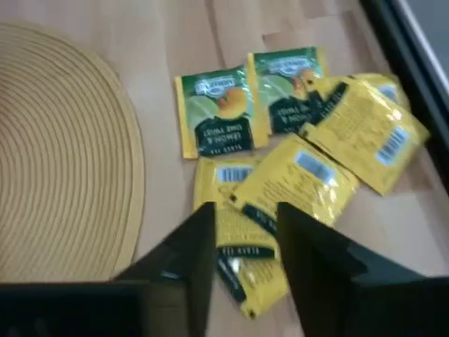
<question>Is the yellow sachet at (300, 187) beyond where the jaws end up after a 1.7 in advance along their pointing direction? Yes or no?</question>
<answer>Yes</answer>
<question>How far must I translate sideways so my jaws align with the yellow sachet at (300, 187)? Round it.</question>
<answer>0.04 m to the right</answer>
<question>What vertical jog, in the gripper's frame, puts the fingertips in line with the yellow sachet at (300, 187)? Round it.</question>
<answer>0.03 m down</answer>
